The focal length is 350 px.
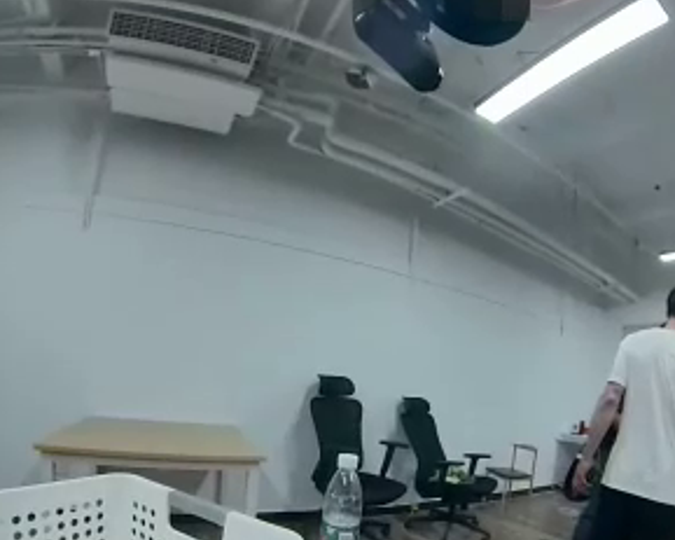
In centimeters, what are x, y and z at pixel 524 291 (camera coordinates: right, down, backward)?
(210.2, 15.2, -382.1)

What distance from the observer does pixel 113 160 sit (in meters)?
2.386

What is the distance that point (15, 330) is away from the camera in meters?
1.806

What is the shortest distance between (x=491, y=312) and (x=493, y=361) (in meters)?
0.503

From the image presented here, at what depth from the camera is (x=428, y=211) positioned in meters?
3.445

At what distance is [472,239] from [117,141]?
324.7cm

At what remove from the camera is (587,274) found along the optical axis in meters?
3.889

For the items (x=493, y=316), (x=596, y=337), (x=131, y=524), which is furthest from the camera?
(x=596, y=337)

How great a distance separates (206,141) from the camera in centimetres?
271.2

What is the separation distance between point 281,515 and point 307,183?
2.621 m

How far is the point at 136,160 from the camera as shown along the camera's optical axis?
2456 mm

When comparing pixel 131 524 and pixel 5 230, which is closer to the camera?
pixel 131 524

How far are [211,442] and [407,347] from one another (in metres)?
1.894

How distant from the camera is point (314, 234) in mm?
2875

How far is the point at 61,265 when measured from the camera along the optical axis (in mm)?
2053

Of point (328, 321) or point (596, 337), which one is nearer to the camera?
point (328, 321)

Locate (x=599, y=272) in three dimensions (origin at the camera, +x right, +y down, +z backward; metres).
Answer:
(3.031, -0.143, -3.731)

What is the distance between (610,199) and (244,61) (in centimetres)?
420.0

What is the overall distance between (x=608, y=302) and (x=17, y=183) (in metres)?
6.944

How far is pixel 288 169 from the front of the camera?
2935 millimetres

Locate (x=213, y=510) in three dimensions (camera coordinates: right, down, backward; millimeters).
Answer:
(-116, 215, -260)

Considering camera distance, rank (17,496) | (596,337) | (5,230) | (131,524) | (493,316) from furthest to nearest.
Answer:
(596,337) > (493,316) > (5,230) > (131,524) > (17,496)
